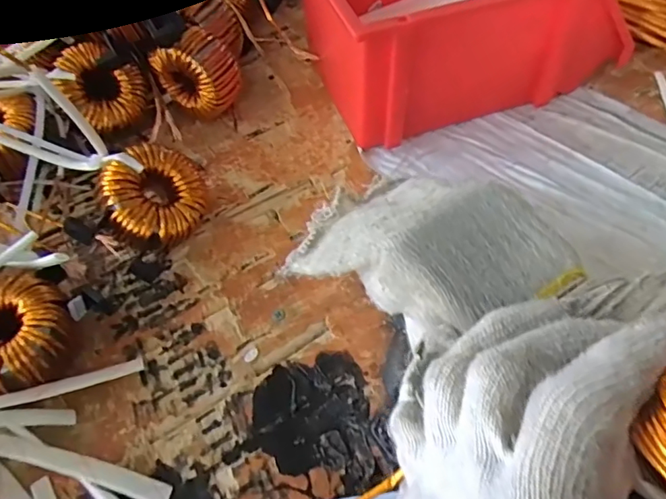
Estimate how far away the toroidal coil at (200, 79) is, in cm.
44.3
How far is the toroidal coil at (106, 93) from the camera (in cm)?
41.8
